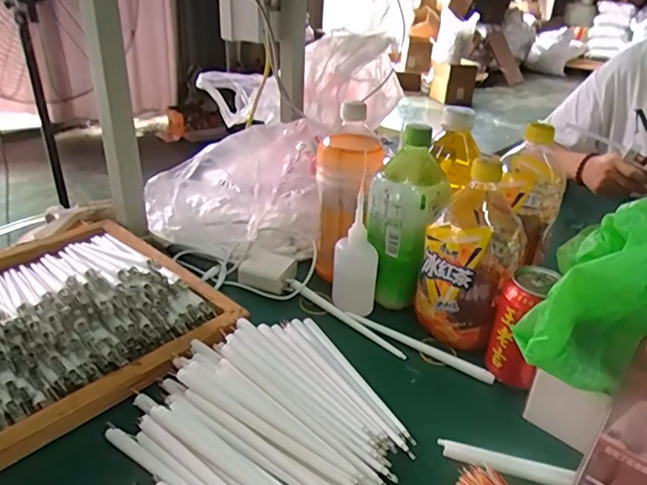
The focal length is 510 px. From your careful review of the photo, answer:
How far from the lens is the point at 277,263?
26.22 inches

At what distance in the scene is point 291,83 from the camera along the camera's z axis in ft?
3.12

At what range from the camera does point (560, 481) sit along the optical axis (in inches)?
15.87

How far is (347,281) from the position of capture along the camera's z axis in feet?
1.98

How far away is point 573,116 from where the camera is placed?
105.3 centimetres

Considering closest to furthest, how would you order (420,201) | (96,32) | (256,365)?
(256,365) < (420,201) < (96,32)

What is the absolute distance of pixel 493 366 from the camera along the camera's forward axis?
0.51m

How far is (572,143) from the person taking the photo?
106.3 cm

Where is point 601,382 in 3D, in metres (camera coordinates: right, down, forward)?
(0.237, 0.120, 0.420)

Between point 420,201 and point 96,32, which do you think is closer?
point 420,201

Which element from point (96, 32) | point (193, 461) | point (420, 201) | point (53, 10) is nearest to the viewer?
point (193, 461)

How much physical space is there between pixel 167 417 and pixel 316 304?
0.779 ft

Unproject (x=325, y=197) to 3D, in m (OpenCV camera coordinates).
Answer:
(0.002, -0.056, 0.633)

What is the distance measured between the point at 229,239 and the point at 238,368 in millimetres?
278

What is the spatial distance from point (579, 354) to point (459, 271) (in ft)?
0.44

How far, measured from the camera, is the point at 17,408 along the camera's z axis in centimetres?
44.8

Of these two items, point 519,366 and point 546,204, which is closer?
point 519,366

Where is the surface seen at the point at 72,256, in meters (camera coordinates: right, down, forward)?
(-0.320, 0.018, 0.673)

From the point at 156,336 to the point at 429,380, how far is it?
282mm

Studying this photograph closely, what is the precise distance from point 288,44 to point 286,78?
0.07m

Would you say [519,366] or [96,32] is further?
[96,32]

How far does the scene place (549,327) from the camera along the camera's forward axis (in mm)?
396

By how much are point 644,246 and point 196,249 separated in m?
0.54
